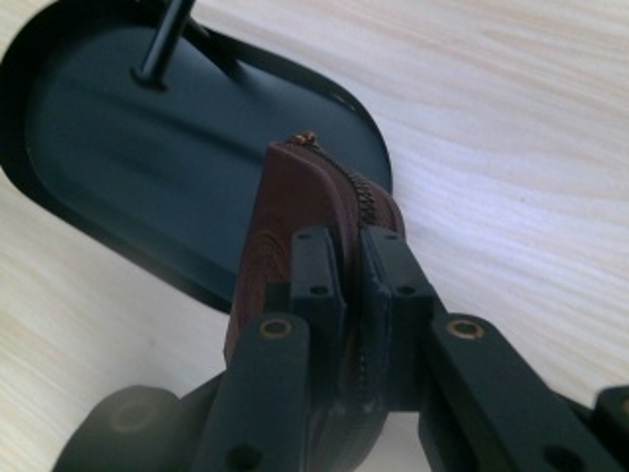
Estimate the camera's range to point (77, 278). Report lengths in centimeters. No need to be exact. 31 centimeters.
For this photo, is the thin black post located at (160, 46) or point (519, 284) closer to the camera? The thin black post located at (160, 46).
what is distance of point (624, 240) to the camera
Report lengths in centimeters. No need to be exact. 23 centimeters.
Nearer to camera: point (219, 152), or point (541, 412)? Point (541, 412).
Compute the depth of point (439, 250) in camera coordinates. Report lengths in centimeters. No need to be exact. 25 centimeters.
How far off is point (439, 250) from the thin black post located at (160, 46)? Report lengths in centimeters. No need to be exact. 19 centimeters.
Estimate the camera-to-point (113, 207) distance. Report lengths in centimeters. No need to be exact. 30 centimeters.
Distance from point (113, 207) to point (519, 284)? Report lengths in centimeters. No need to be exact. 27 centimeters.
